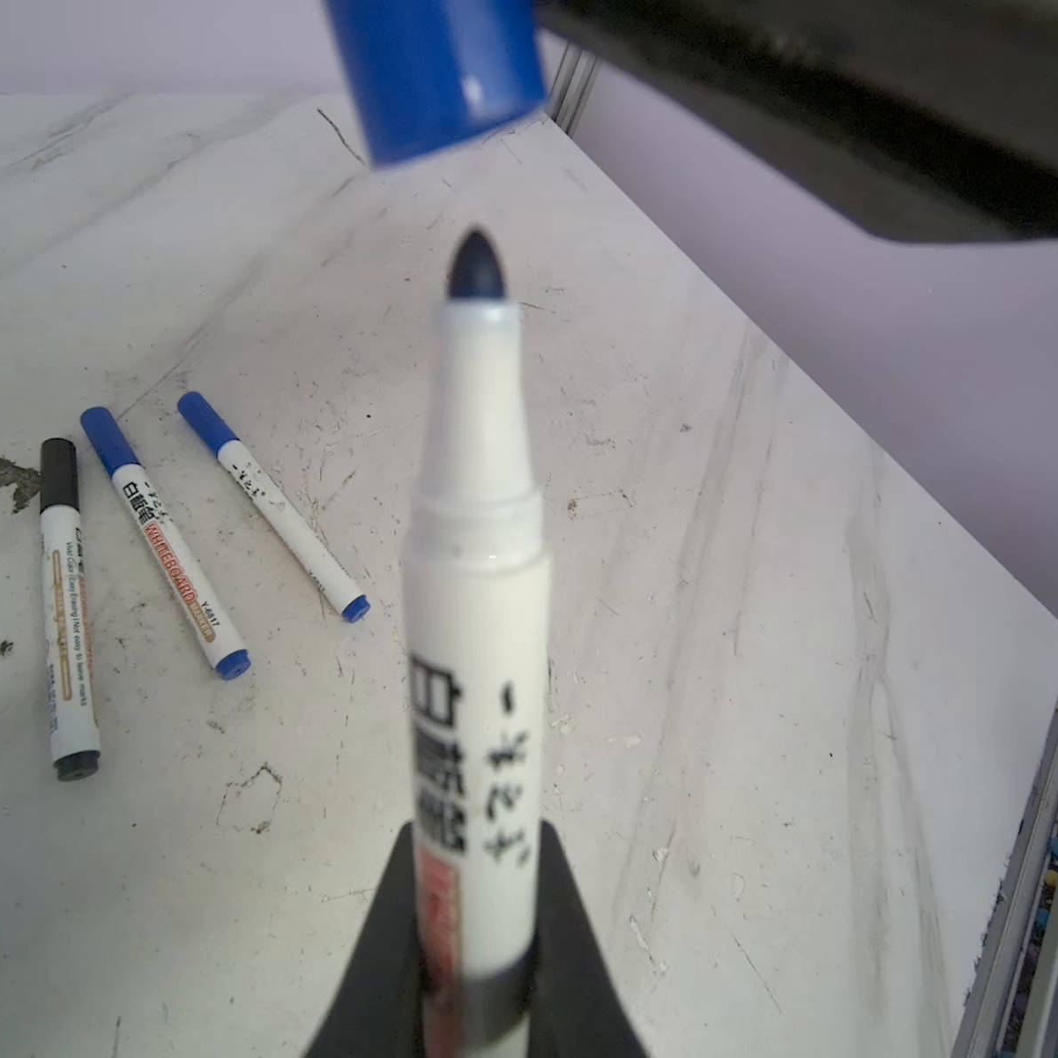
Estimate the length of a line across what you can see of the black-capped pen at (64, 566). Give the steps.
Real size ≈ 13.9 cm
Edge pixels: (57, 438), (77, 779)
Size in pixels = √((77 − 57)² + (779 − 438)²) = 342 px
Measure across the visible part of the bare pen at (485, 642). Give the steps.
Real size ≈ 1.3 cm
Edge pixels: (406, 642), (548, 642)
Size in pixels = 548 − 406 = 142 px
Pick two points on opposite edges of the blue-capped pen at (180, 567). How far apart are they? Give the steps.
Real size ≈ 13.8 cm
Edge pixels: (96, 409), (238, 675)
Size in pixels = √((238 − 96)² + (675 − 409)²) = 302 px
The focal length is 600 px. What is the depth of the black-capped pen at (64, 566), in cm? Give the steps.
Depth = focal length × real size / size in pixels = 600 × 13.9 / 342 = 24.4 cm
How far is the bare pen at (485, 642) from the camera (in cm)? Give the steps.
Depth = focal length × real size / size in pixels = 600 × 1.3 / 142 = 5.5 cm
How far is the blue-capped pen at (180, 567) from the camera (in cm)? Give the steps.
Depth = focal length × real size / size in pixels = 600 × 13.8 / 302 = 27.4 cm
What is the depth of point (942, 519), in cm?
49.6
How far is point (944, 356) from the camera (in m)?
0.52
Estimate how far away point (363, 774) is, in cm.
24.6
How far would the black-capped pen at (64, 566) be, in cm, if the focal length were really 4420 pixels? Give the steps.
Depth = focal length × real size / size in pixels = 4420 × 13.9 / 342 = 179.6 cm
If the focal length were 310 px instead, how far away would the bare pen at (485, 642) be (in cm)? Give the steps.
Depth = focal length × real size / size in pixels = 310 × 1.3 / 142 = 2.8 cm
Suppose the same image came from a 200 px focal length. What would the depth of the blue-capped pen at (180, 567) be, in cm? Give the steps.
Depth = focal length × real size / size in pixels = 200 × 13.8 / 302 = 9.1 cm
